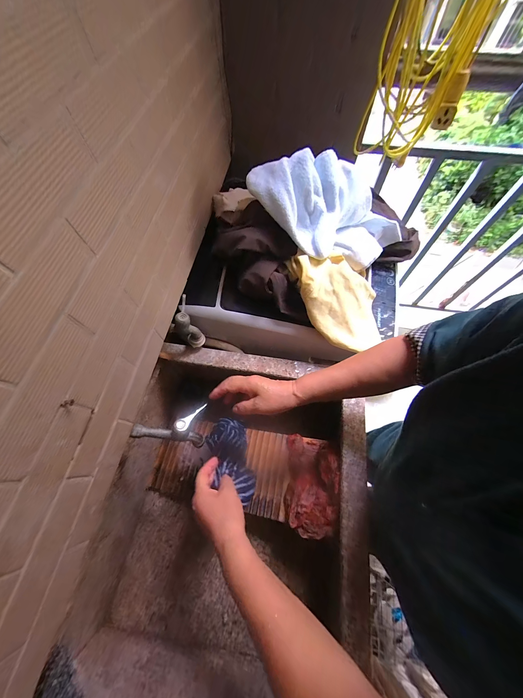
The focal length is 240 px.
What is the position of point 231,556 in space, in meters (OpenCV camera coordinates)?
(-0.039, 0.266, 0.309)

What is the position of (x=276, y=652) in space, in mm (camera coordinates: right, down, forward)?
(14, 296, 235)

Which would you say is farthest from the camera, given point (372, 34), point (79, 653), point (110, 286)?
point (79, 653)

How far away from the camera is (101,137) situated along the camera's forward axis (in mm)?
253

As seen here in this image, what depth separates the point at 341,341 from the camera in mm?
500

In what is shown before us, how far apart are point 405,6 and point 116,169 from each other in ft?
2.39

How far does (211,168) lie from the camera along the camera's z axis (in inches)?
23.42

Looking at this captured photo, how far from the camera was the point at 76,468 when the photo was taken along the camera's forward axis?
0.936 ft

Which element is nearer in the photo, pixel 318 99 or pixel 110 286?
pixel 110 286

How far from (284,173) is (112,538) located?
0.81 m

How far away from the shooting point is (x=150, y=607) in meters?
0.55

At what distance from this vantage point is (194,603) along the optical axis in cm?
55.2

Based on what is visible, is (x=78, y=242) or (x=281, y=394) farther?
(x=281, y=394)

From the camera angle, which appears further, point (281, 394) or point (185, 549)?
point (185, 549)

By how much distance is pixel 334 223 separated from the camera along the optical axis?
1.632ft

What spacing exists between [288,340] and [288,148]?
2.572 feet

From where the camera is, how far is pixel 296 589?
543 mm

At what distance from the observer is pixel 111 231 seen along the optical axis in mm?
288

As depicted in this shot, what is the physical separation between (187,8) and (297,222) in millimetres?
509

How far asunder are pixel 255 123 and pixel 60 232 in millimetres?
880

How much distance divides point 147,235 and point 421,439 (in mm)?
456

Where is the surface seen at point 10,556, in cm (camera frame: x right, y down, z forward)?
(-22.8, 18.8, 21.9)

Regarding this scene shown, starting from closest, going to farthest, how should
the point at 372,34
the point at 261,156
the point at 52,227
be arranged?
the point at 52,227
the point at 372,34
the point at 261,156
